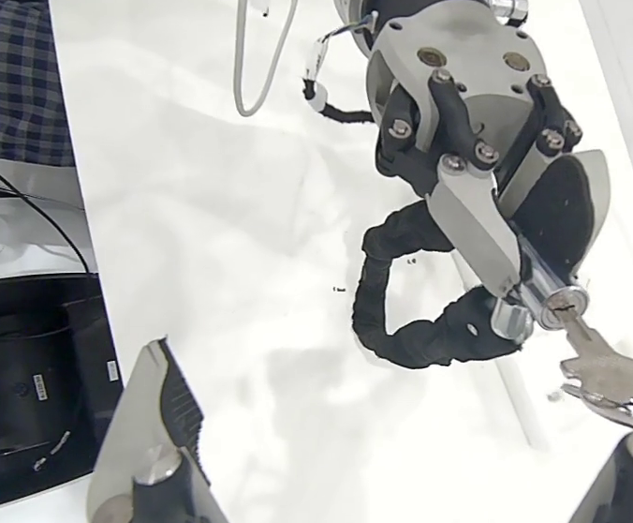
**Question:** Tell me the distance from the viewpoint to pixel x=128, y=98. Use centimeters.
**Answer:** The depth of pixel x=128, y=98 is 49.0 cm.

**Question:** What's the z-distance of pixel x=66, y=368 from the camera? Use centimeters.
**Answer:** From where the picture was taken, pixel x=66, y=368 is about 75.2 cm away.

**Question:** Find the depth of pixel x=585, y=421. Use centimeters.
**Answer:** The distance between the camera and pixel x=585, y=421 comes out to 40.7 cm.

